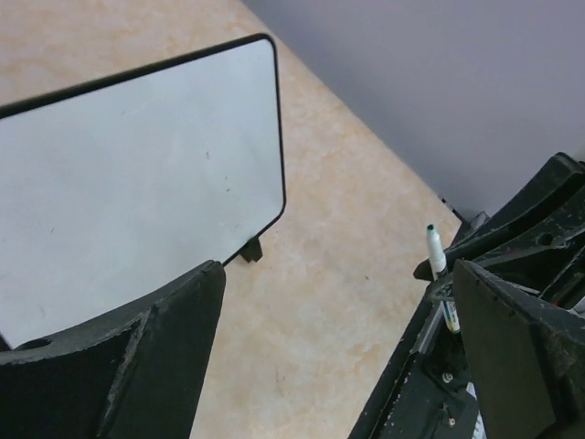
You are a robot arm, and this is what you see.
The marker is positioned to the gripper's right.
To line the gripper up with the whiteboard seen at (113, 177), it needs to move 155 mm to the left.
The gripper's remaining advance to be level with the whiteboard is 116 mm.
The approach depth from the fingertips to the marker is about 57 mm.
